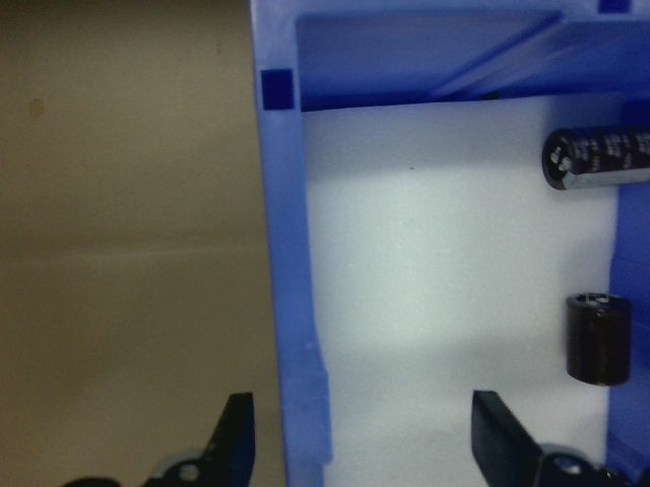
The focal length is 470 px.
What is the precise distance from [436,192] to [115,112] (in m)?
0.17

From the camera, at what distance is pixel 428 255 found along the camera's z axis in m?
0.25

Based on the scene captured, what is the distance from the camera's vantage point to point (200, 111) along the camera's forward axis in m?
0.25

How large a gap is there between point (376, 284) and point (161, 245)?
0.395ft

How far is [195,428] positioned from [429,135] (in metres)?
0.21

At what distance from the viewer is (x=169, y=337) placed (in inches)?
10.59

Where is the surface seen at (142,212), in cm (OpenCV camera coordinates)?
(-10.2, -1.7, 25.8)

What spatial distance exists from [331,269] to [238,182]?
0.236 ft

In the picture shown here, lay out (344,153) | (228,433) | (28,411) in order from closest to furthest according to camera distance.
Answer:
(228,433)
(344,153)
(28,411)

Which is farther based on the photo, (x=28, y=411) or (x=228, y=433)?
(x=28, y=411)

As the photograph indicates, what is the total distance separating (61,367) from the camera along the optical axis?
0.27 m

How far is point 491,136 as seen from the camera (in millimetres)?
243

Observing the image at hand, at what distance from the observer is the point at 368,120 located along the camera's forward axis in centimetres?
23.5

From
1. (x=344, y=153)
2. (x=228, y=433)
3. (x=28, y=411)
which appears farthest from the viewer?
(x=28, y=411)

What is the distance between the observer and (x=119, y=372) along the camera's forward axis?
0.883ft

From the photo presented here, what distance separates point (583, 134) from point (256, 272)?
0.18m

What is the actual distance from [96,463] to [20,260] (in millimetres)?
126

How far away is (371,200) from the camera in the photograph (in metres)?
0.24

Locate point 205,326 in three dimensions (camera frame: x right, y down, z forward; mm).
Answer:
(-71, 48, 270)

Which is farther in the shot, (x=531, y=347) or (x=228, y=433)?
(x=531, y=347)

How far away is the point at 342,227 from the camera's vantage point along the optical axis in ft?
0.80

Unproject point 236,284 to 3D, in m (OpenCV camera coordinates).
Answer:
(-0.053, 0.024, 0.268)

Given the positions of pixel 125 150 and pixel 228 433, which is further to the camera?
pixel 125 150
